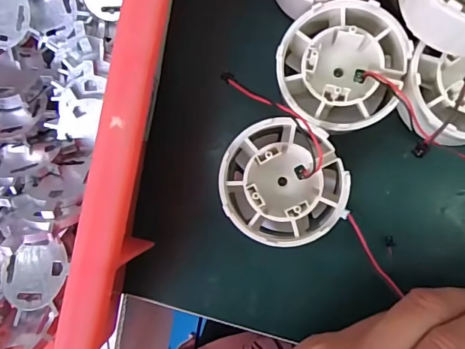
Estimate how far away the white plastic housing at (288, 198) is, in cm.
19.0
